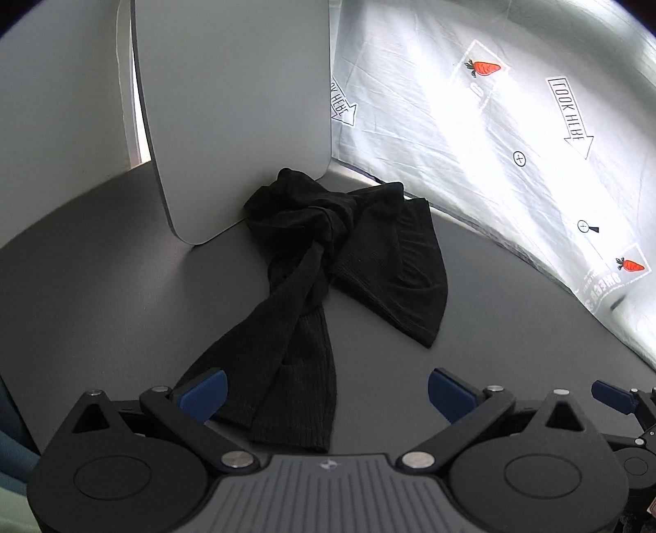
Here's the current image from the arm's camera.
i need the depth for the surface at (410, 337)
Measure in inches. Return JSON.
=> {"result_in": 14.7}
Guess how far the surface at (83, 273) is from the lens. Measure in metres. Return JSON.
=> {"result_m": 0.340}
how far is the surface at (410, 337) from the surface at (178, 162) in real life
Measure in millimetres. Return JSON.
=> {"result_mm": 365}
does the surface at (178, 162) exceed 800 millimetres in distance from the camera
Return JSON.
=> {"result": false}
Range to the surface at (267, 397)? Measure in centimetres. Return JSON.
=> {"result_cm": 27.8}
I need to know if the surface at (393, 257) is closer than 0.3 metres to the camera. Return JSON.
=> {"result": false}
